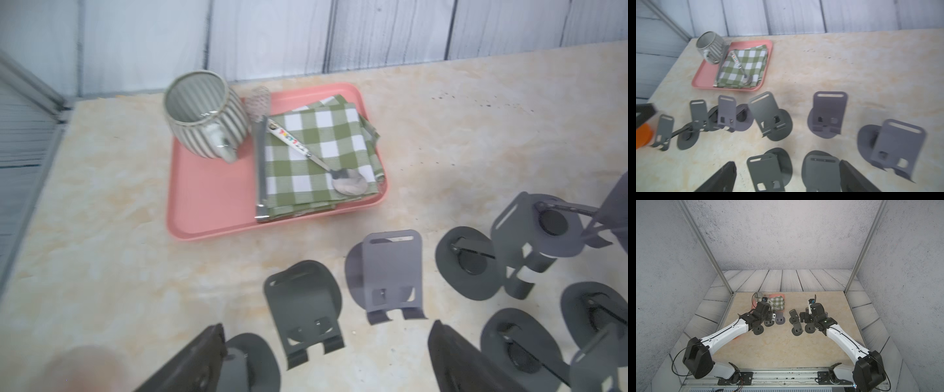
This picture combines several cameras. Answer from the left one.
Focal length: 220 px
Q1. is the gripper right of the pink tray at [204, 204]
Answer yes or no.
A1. yes

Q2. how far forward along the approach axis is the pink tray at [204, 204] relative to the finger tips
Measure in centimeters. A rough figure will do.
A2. 21 cm

